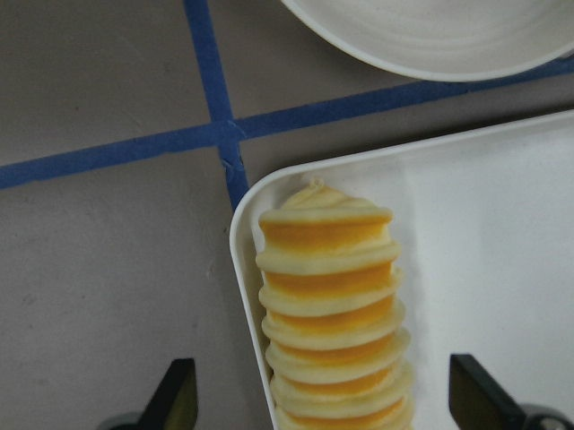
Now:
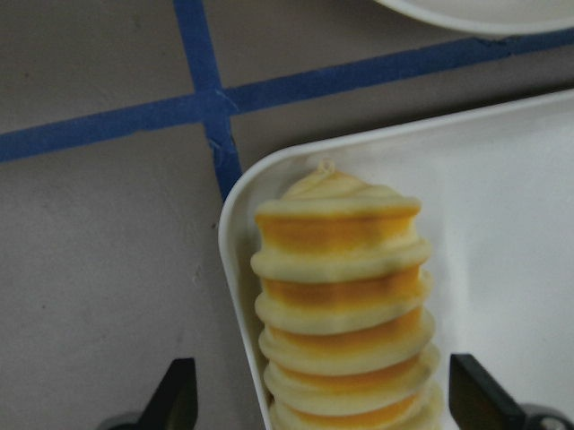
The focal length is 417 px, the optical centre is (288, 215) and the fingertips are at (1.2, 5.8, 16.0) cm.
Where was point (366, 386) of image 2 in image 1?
[348, 359]
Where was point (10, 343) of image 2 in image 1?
[54, 328]
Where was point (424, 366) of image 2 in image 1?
[396, 345]
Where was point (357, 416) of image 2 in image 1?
[341, 384]
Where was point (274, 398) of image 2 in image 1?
[274, 371]
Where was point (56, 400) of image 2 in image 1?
[90, 377]
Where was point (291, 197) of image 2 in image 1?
[288, 207]
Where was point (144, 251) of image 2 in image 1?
[168, 251]
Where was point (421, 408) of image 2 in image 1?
[394, 380]
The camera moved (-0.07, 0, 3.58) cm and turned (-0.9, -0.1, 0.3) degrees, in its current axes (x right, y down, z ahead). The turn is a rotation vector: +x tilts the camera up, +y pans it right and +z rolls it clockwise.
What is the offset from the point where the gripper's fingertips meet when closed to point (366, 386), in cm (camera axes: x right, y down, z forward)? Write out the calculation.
In image 1: (348, 359)
Lens distortion: small
Without the rotation = (348, 359) rotated by (0.9, 0.1, -0.3) degrees = (349, 351)
Parallax in y = 351 - 386 = -35 px
Pixels from centre = 351 - 215 = 136 px
Depth = (focal length * move down - pixels from centre * move ahead) / parallax = (417 * 0 - 136 * 3.58) / (-35) = (0 - 486.88) / (-35) = -486.88 / (-35) = 13.9 cm
Right of the camera = (x - centre x) * depth / focal length = (366 - 288) * 13.9 / 417 = 2.6 cm
Down from the camera = (y - centre y) * depth / focal length = (386 - 215) * 13.9 / 417 = 5.7 cm
Offset = (right, down, depth) - fingertips = (2.6, 5.7, 13.9) - (1.2, 5.8, 16.0) = (1.4, -0.1, -2.1) cm
Would the fingertips close on that exact spot? yes
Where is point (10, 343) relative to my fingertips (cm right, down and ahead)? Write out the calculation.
In image 1: (54, 328)
Lens distortion: small
Without the rotation = (54, 328) rotated by (0.9, 0.1, -0.3) degrees = (56, 322)
Parallax in x = 56 - 10 = 46 px
Pixels from centre = 56 - 288 = -232 px
Depth = (focal length * move right - pixels from centre * move ahead) / parallax = (417 * (-0.07) - (-232) * 3.58) / 46 = (-29.19 - (-830.56)) / 46 = 801.37 / 46 = 17.4 cm
Right of the camera = (x - centre x) * depth / focal length = (10 - 288) * 17.4 / 417 = -11.6 cm
Down from the camera = (y - centre y) * depth / focal length = (343 - 215) * 17.4 / 417 = 5.3 cm
Offset = (right, down, depth) - fingertips = (-11.6, 5.3, 17.4) - (1.2, 5.8, 16.0) = (-12.8, -0.5, 1.4) cm
Would the fingertips close on that exact spot? no
